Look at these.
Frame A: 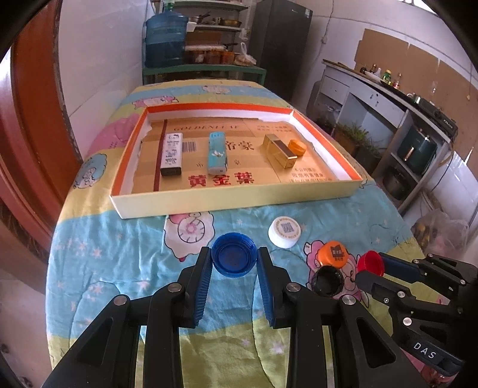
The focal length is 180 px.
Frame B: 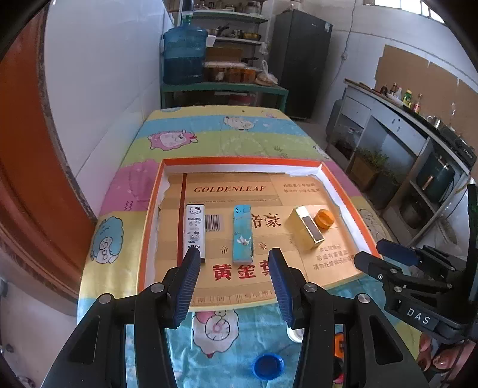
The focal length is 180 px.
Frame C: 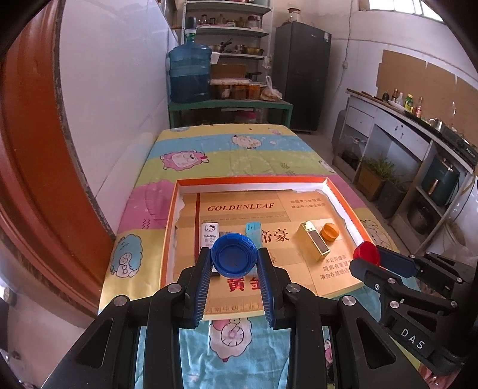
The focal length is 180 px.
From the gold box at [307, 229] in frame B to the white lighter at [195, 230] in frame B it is 14 centimetres.
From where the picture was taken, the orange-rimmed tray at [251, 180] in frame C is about 33 centimetres away.
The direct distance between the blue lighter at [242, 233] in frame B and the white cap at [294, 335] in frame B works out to 13 centimetres.
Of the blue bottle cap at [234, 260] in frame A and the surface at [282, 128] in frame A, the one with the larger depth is the surface at [282, 128] in frame A.
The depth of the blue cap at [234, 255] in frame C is 12 centimetres.
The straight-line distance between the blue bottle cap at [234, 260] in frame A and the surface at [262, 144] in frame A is 21 centimetres.
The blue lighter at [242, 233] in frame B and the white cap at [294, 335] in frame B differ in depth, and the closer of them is the white cap.
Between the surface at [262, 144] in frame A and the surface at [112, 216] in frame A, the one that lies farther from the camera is the surface at [262, 144] in frame A.
